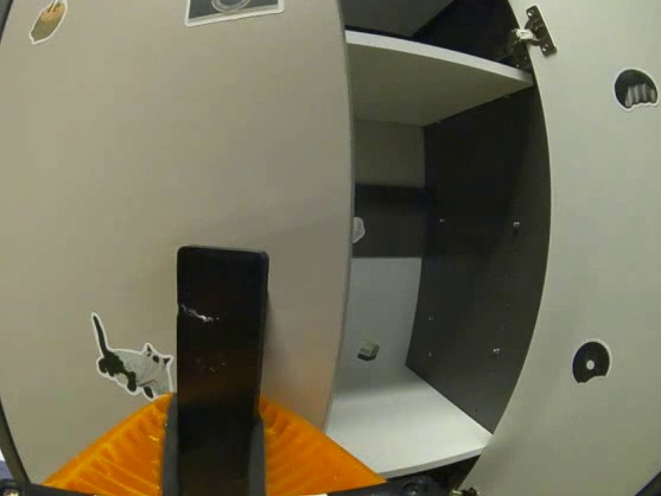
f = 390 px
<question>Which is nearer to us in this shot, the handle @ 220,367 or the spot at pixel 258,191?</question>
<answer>The handle @ 220,367.</answer>
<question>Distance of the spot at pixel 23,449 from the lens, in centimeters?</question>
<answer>Roughly 13.1 centimeters.</answer>
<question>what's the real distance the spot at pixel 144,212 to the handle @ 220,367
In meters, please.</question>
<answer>Roughly 0.075 meters.</answer>
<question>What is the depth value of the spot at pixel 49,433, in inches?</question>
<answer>Roughly 5.3 inches.</answer>
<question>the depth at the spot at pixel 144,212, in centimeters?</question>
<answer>Roughly 13.4 centimeters.</answer>
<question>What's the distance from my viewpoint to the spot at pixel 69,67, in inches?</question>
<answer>Roughly 4.8 inches.</answer>
